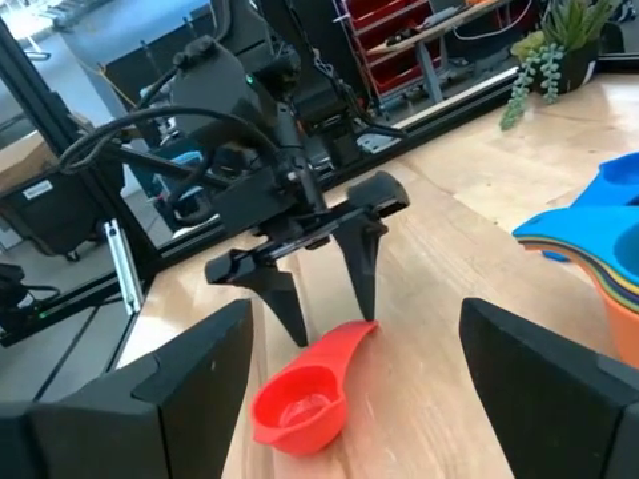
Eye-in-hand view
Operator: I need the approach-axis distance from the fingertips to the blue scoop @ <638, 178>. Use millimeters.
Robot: Along where the gripper points, the separation between its tips and the blue scoop @ <638, 178> is 236 mm.
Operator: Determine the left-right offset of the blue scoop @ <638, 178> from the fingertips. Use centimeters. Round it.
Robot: The left-right offset of the blue scoop @ <638, 178> with respect to the end effector is 24 cm to the right.
